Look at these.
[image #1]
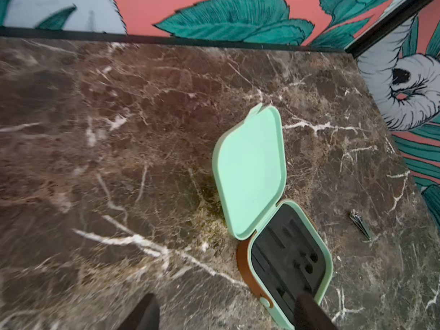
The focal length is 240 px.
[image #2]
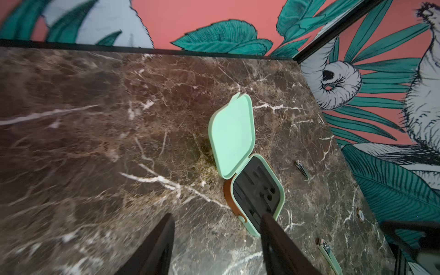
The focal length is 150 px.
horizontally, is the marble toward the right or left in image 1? left
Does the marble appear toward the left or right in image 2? left
